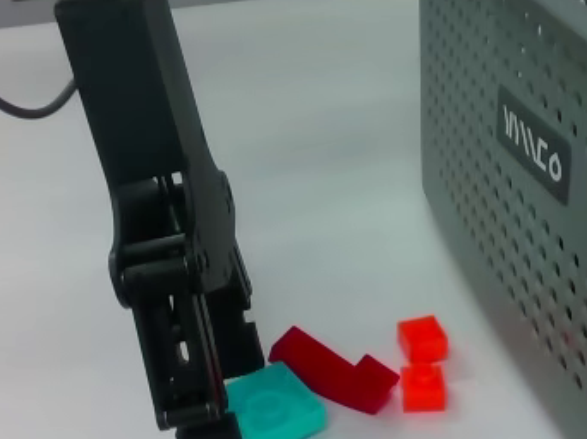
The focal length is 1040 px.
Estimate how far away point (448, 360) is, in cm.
40.9
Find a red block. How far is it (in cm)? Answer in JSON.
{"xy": [424, 343], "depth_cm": 40.0}
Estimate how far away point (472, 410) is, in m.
0.386
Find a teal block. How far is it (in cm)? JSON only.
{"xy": [272, 403], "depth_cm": 37.3}
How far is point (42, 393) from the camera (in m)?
0.395
